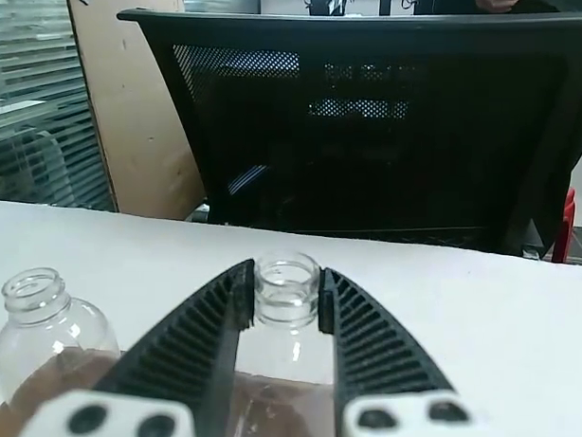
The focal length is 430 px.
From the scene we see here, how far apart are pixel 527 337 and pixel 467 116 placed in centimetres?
21.5

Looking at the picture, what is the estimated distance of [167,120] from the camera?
1235 mm

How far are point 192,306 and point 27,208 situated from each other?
444 mm

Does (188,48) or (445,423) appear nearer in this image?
(445,423)

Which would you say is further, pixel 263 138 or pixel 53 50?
pixel 53 50

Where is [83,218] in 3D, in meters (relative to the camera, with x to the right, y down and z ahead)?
(-0.214, 0.000, 0.447)

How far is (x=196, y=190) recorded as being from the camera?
1.441 meters

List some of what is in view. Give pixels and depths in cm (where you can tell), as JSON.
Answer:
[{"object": "bottle", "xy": [287, 283]}, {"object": "dark chair", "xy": [368, 134], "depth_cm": 44.2}]

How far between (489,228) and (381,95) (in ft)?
0.706

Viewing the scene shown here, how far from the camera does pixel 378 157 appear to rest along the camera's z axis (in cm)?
45.6

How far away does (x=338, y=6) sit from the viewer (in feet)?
3.216

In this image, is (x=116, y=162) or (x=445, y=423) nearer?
(x=445, y=423)

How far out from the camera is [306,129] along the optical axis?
46.0 centimetres

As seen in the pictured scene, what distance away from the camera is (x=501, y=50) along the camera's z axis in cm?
35.0

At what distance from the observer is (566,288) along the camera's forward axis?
12.81 inches

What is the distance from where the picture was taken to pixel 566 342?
275 mm

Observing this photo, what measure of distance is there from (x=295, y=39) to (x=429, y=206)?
23.4 centimetres

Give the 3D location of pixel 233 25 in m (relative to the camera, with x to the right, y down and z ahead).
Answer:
(-0.053, -0.179, 0.397)
